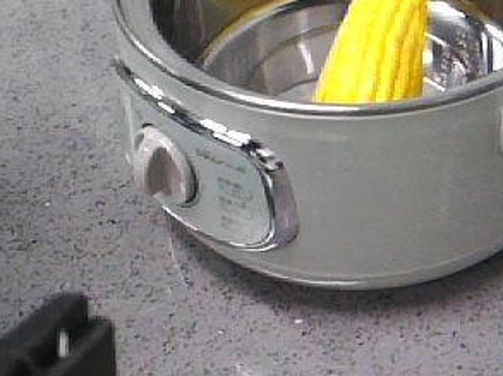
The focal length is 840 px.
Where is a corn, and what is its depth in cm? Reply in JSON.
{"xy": [375, 59], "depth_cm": 42.0}
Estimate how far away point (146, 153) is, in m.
0.39
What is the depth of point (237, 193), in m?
0.36
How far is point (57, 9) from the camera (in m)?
0.63
